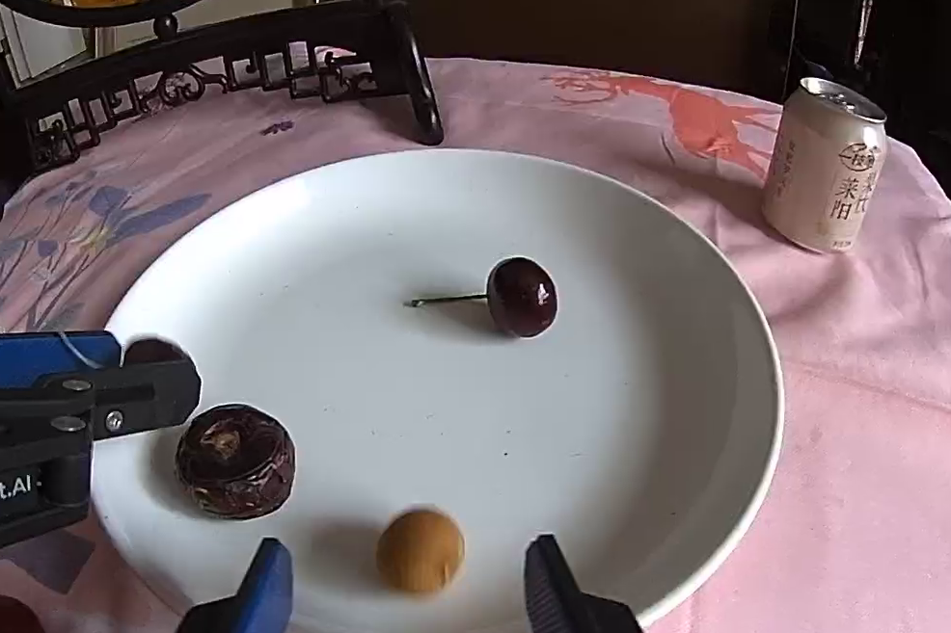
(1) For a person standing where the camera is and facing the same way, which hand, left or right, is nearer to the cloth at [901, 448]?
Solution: right
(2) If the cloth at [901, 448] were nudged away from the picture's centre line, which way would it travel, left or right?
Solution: right
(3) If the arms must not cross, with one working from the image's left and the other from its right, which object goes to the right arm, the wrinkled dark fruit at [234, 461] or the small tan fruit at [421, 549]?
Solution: the small tan fruit
